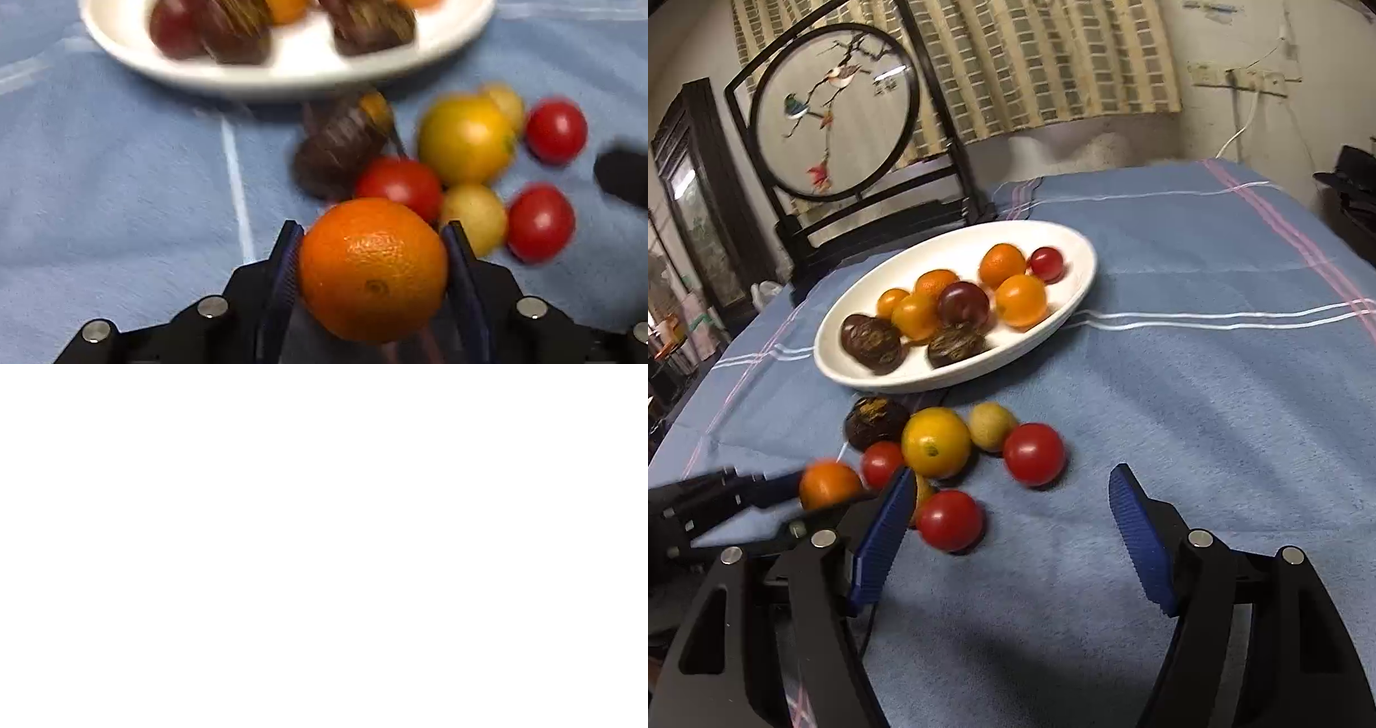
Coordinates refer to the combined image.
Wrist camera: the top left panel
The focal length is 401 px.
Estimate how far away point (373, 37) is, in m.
0.18
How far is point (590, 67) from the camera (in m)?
0.22
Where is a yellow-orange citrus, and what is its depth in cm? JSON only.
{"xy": [464, 138], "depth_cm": 13.9}
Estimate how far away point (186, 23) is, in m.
0.16
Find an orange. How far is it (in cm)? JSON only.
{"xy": [374, 269], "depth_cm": 10.0}
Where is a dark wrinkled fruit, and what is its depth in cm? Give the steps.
Pixel: (334, 155)
Edges: (317, 124), (369, 163)
Size in the image = sqrt((369 - 317)^2 + (163 - 124)^2) = 65 px
Actual size: about 2.1 cm
Distance = focal length * actual size / size in the image = 401 * 2.1 / 65 = 13.0 cm
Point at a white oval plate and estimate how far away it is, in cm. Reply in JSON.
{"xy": [130, 31], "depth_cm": 18.9}
